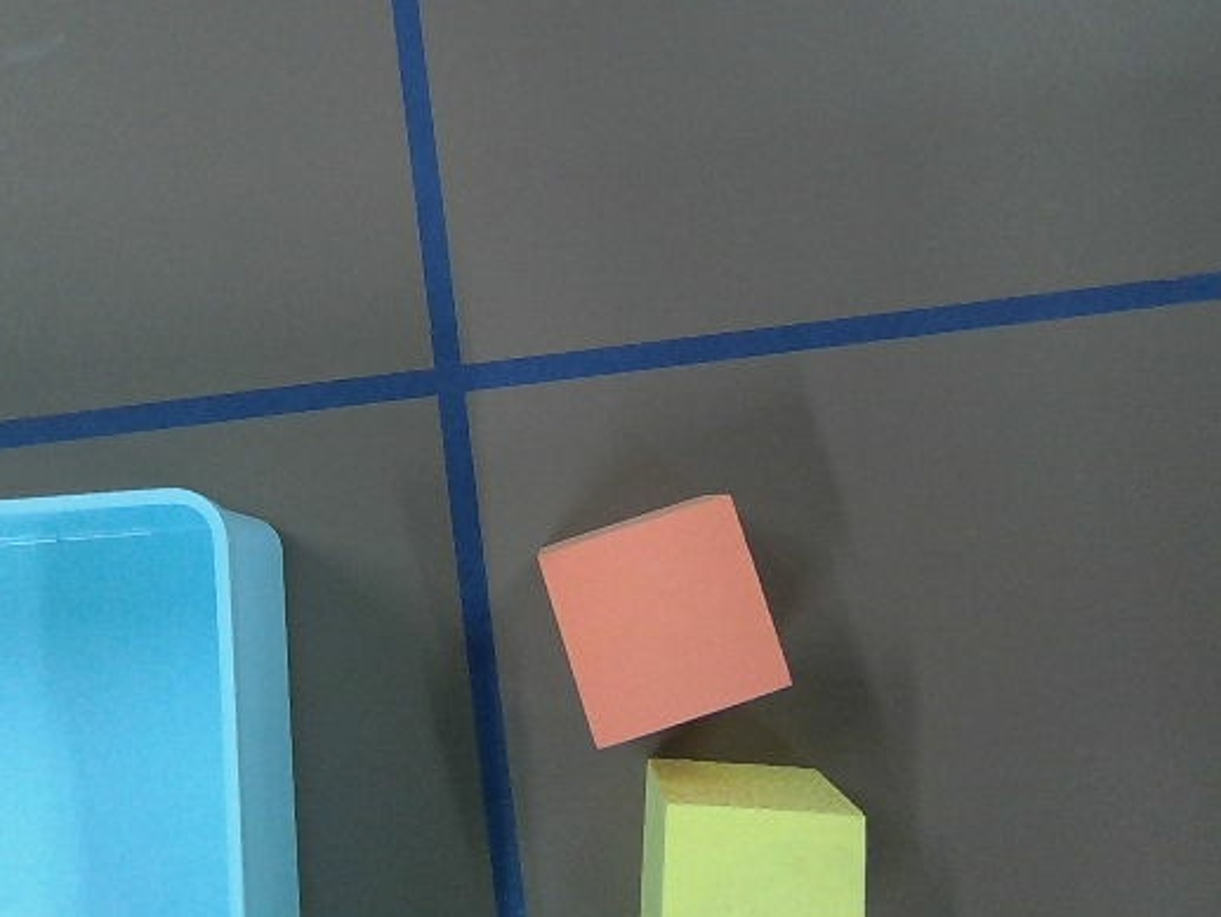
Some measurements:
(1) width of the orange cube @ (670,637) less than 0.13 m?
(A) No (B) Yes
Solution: B
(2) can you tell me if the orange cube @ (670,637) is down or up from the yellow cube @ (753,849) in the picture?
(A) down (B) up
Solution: B
